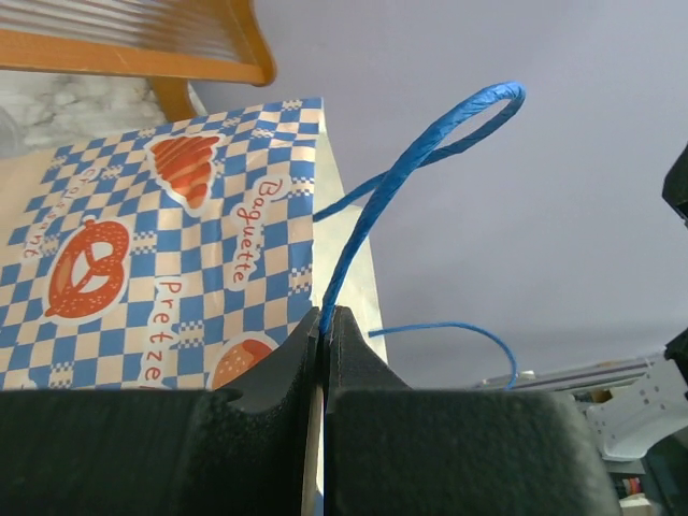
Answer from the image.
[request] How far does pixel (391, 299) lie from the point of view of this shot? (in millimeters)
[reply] Approx. 817 mm.
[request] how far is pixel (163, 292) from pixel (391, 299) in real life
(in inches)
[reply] Approx. 26.1 in.
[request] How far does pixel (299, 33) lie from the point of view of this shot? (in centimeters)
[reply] Approx. 61.6 cm.
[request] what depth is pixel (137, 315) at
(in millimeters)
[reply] Approx. 172 mm.
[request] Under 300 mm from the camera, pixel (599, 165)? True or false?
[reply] False.
